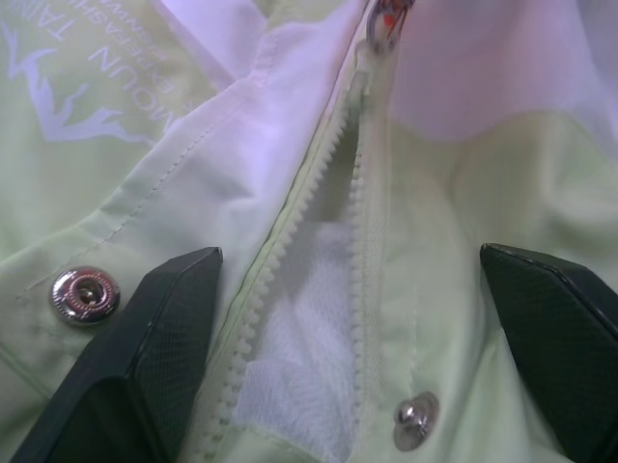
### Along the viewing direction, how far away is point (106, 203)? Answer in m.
About 0.101 m from the camera.

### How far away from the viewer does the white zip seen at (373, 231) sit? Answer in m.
The camera is 0.100 m from the white zip seen at (373, 231).

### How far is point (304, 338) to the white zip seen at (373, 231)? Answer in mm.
Around 32 mm, point to point.

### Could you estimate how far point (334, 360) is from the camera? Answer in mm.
The camera is 91 mm from point (334, 360).

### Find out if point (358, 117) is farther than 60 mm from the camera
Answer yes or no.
Yes

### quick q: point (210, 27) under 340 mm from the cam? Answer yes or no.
Yes

